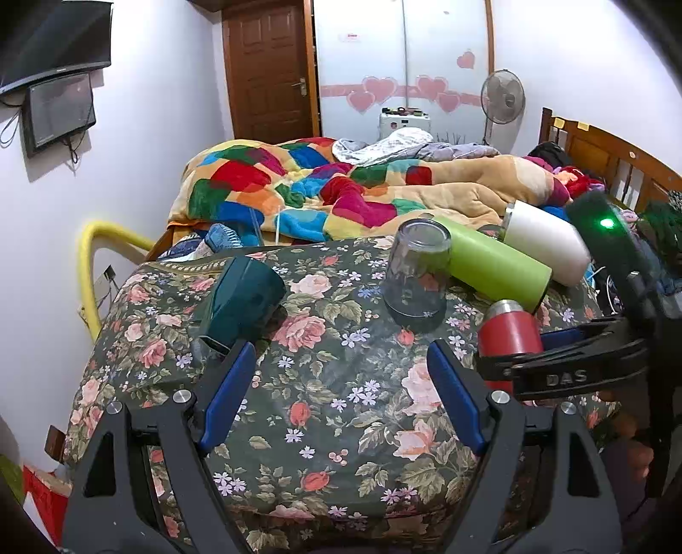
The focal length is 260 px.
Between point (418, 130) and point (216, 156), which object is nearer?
point (216, 156)

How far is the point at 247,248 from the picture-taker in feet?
1.775

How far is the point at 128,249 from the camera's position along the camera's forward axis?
42.18 inches

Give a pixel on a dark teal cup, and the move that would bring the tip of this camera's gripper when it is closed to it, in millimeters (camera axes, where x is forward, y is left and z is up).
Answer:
(242, 298), offset (102, 92, 12)

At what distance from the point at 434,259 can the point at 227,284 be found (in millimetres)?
199

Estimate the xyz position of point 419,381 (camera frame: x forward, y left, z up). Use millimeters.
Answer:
(218, -71, -97)

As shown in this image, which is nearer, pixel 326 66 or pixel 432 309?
pixel 432 309

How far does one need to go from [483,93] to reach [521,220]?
1.679 metres

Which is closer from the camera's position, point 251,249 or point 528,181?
point 251,249

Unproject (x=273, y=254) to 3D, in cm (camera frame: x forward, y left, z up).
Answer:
(38.2, 10.1, 3.0)

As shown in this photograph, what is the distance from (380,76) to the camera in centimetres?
165.5

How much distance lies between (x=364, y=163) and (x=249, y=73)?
227.0 cm

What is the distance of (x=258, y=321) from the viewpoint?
244mm

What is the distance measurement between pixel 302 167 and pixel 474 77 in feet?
6.418

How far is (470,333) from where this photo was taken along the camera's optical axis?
0.251m

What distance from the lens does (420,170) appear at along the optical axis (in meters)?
0.761

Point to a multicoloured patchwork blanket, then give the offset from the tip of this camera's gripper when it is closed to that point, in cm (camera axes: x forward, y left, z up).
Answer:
(298, 187), offset (67.0, 13.8, 31.2)

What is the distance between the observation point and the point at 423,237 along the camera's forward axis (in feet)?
0.796

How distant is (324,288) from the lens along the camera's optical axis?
320 millimetres
